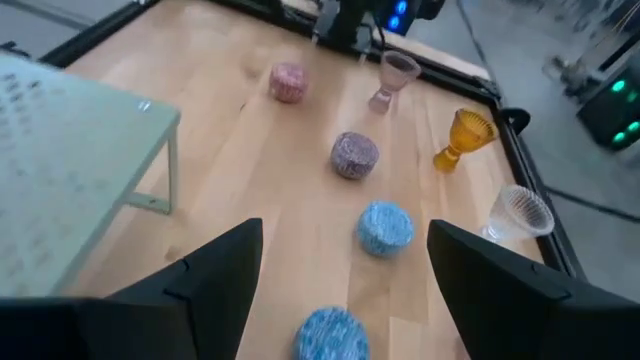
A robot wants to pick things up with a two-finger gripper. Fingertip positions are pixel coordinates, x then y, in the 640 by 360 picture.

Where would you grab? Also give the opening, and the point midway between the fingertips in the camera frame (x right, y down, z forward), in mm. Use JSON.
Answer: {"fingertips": [[262, 81], [310, 96]], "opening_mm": 81, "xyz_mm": [-52, -144, 524]}

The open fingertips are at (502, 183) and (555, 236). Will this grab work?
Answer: No

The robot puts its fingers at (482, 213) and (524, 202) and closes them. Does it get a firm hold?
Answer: Yes

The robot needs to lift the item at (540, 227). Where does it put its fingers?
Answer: [[488, 191], [543, 247]]

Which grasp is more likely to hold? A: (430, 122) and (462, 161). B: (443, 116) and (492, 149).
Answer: B

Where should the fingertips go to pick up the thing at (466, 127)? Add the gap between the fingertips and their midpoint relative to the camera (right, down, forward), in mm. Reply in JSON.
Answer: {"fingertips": [[451, 118], [484, 154]], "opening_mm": 79, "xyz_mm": [227, -66, 495]}

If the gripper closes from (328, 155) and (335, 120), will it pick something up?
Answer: No

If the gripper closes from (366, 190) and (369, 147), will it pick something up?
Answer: Yes

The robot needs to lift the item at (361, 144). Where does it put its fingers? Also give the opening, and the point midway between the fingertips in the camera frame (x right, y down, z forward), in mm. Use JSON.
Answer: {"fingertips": [[324, 147], [376, 175]], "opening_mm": 84, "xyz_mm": [44, -24, 462]}

